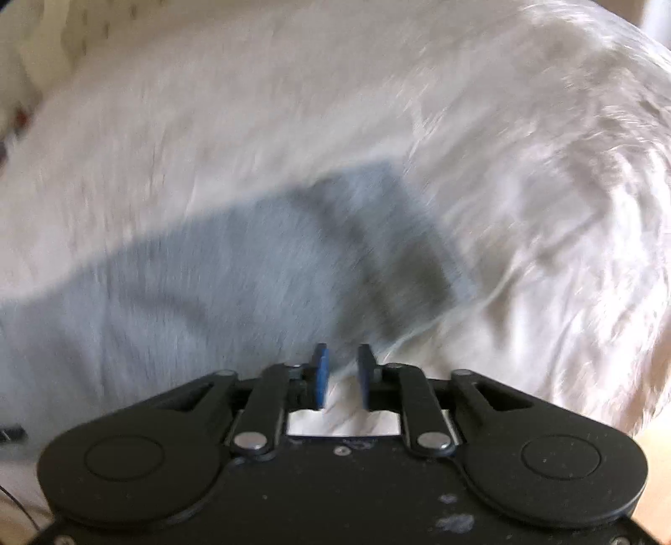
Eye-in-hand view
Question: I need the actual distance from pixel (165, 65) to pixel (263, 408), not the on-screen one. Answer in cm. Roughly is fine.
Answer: 63 cm

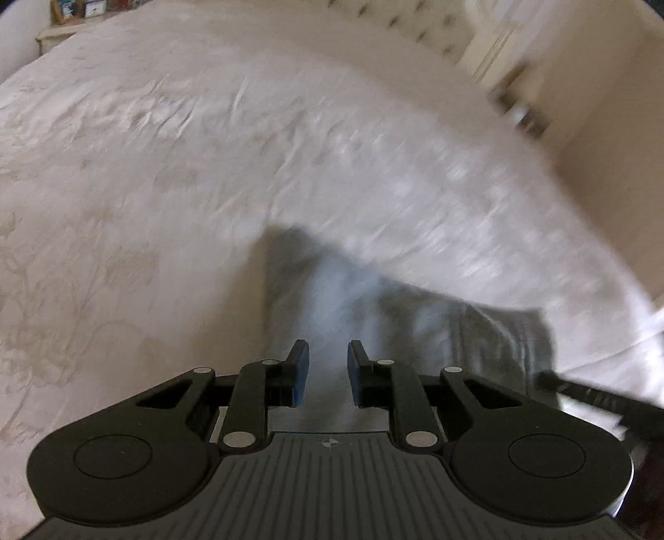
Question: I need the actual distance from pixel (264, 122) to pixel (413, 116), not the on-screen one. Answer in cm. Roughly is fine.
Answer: 34 cm

